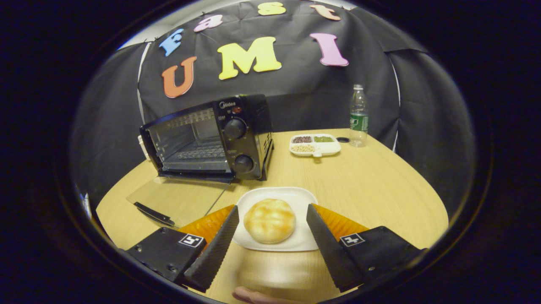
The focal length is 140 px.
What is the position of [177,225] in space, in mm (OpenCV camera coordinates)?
(-187, 160, 183)

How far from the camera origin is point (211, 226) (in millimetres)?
95

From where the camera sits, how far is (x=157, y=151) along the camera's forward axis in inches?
11.43

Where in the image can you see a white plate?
(291, 196)

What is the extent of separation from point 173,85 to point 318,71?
0.91 m

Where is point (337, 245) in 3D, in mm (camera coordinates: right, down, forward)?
(44, 69, 63)

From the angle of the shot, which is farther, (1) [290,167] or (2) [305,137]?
(2) [305,137]

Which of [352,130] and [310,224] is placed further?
[352,130]

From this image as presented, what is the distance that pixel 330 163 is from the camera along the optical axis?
0.34 metres

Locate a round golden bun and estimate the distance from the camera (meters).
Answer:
[269,220], 0.151 meters

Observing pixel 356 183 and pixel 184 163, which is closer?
pixel 356 183

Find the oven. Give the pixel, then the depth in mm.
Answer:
[236, 135], 228 mm

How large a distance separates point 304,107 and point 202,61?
27.97 inches

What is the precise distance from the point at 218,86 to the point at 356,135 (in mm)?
731

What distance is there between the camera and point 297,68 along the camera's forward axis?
22.37 inches

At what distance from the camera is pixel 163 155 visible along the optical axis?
1.034ft

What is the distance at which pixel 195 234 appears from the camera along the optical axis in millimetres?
77

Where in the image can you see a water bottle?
[358, 115]

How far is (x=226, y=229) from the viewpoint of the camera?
3.88 inches

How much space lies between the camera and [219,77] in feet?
2.02

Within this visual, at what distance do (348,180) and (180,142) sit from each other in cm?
52.0
